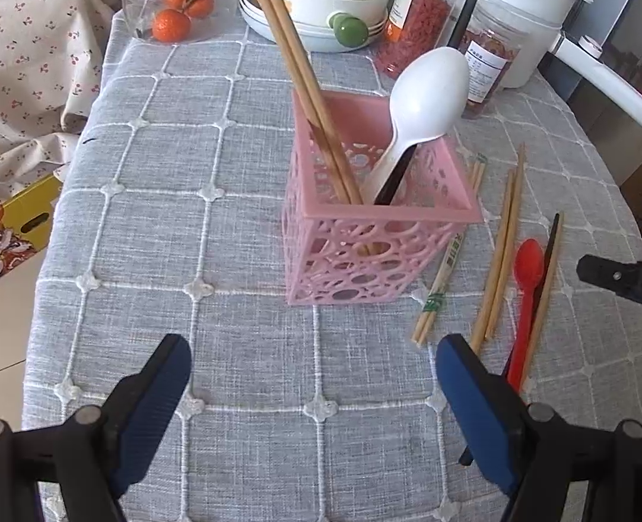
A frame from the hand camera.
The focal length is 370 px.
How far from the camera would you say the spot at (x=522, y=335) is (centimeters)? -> Approximately 22.1 cm.
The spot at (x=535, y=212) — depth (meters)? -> Approximately 0.296 m.
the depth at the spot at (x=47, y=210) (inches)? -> Approximately 17.9 in.
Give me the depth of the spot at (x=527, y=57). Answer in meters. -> Approximately 0.334 m.
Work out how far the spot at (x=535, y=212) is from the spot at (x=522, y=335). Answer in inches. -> Approximately 5.4 in.
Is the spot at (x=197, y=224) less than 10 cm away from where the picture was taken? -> No.
